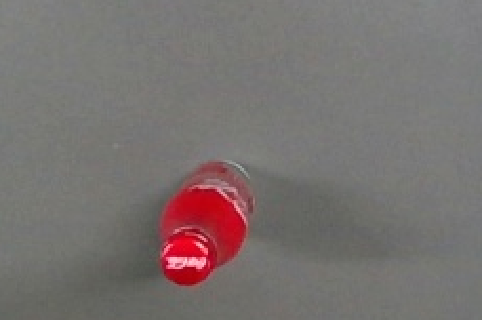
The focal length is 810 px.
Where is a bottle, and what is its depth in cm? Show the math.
Location: (205, 217)
Edge pixels: (171, 198), (239, 248)
Span in the image = √((239 - 171)² + (248 - 198)²) = 84 px
Physical span ≈ 5.2 cm
Depth = focal length · physical span / span in the image = 810 · 5.2 / 84 = 50.1 cm
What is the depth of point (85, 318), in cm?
62.0
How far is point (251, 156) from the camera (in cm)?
59.6
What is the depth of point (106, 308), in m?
0.619
